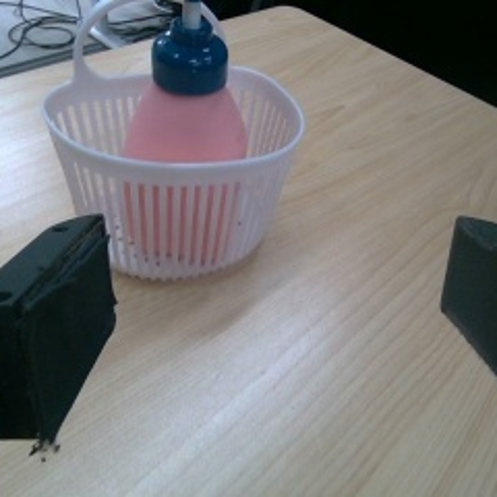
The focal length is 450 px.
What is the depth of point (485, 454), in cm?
23.5
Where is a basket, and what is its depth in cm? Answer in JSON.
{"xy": [187, 212], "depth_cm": 23.4}
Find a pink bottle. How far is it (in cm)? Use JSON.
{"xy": [187, 129], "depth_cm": 22.3}
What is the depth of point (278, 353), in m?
0.26
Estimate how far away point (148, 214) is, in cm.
23.4
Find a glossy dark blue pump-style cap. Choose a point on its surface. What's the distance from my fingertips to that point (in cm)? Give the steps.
Where the fingertips would meet: pixel (270, 229), depth ≈ 10.8 cm
Glossy dark blue pump-style cap: pixel (191, 54), depth ≈ 20.8 cm
Forward = object depth − fingertip depth = 20.8 − 10.8 = 10.0 cm
Right of the fingertips ≈ -3.2 cm
Down from the fingertips ≈ -8.5 cm
Total distance = √(forward² + right² + down²) = √(10.0² + (-3.2)² + (-8.5)²) = 13.5 cm
